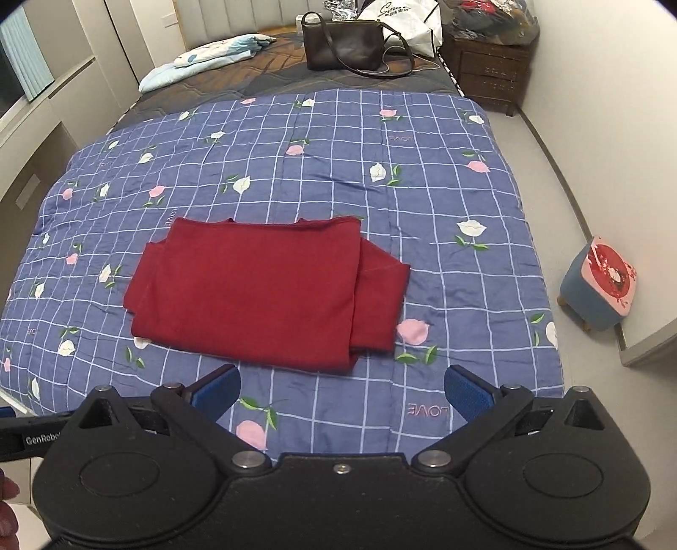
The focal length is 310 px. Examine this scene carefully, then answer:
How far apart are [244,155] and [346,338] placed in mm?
530

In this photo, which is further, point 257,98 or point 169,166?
point 257,98

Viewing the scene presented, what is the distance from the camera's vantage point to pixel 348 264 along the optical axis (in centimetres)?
50.3

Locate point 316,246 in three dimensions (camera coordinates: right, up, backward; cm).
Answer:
(-4.4, 7.8, -54.1)

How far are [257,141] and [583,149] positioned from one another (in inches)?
56.67

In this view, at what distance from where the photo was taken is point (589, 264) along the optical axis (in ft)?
2.728

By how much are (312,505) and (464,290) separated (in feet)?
1.611

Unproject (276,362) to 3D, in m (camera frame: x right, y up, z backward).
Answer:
(-0.096, -0.103, -0.450)

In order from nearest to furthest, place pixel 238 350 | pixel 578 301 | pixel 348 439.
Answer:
pixel 348 439
pixel 238 350
pixel 578 301

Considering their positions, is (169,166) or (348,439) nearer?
(348,439)

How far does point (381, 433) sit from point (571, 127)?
166.0 cm

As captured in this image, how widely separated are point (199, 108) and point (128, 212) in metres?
0.442

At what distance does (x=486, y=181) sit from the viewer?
23.35 inches

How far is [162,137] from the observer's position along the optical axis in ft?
2.610

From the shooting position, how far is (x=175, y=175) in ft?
2.295

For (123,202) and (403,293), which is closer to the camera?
(403,293)

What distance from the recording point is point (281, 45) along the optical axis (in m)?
1.201

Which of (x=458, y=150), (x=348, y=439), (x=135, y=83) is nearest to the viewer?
(x=348, y=439)

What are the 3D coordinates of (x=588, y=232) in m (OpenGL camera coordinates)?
(1.146, 0.280, -1.130)

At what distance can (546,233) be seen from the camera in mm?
1183

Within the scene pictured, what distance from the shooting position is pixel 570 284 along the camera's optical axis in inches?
35.93

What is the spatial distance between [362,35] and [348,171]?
2.306ft

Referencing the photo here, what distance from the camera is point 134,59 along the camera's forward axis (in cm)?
139.6
